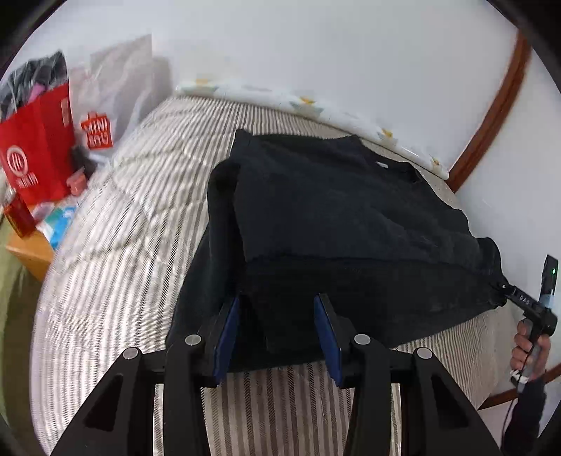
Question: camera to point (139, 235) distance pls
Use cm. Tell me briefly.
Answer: The depth of point (139, 235) is 16.4 centimeters.

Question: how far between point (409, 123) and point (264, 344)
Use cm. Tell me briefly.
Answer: Between point (409, 123) and point (264, 344), the distance is 68.5 centimeters.

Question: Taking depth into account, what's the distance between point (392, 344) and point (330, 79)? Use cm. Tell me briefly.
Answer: Point (392, 344) and point (330, 79) sit about 54.3 centimeters from each other.

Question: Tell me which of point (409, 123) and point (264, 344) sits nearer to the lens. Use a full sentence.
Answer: Comparing how far point (409, 123) and point (264, 344) are from the camera, the nearer is point (264, 344).

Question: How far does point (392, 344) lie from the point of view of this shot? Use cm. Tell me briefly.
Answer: By my estimate, point (392, 344) is 16.2 centimeters from the camera.

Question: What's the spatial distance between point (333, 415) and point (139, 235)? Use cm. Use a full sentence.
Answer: Point (139, 235) lies at a distance from point (333, 415) of about 21.7 centimeters.

